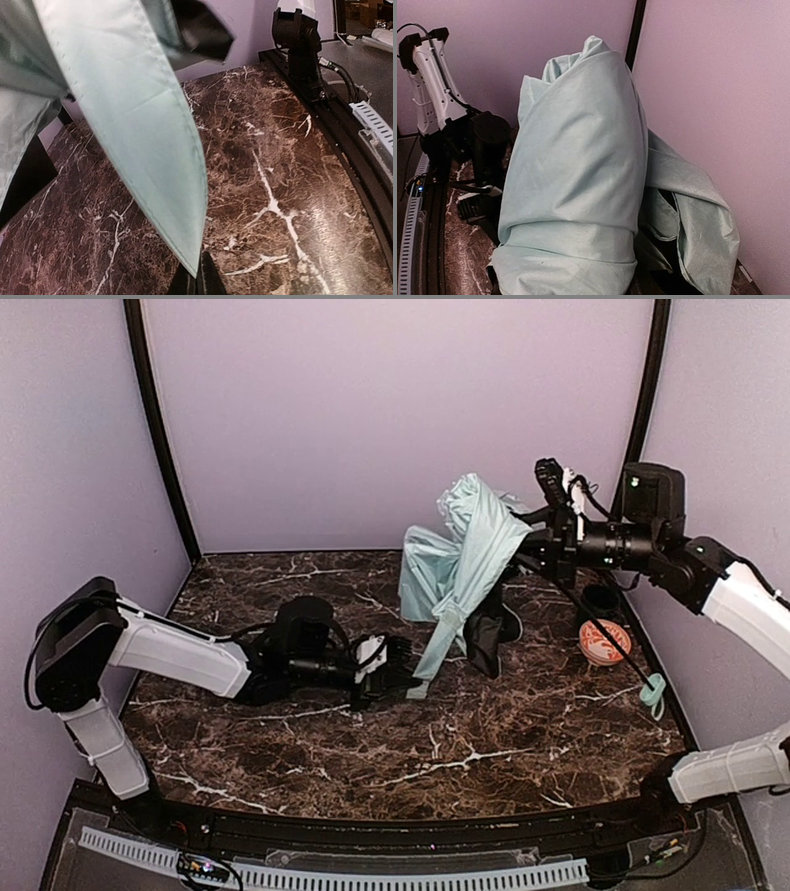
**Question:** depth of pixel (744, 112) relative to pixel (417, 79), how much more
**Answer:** Approx. 8.0 centimetres.

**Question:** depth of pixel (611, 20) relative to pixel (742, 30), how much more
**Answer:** Approx. 34.5 centimetres.

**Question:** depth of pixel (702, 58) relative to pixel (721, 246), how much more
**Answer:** Approx. 44.6 centimetres.

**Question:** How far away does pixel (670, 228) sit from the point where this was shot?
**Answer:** Approx. 9.0 centimetres.

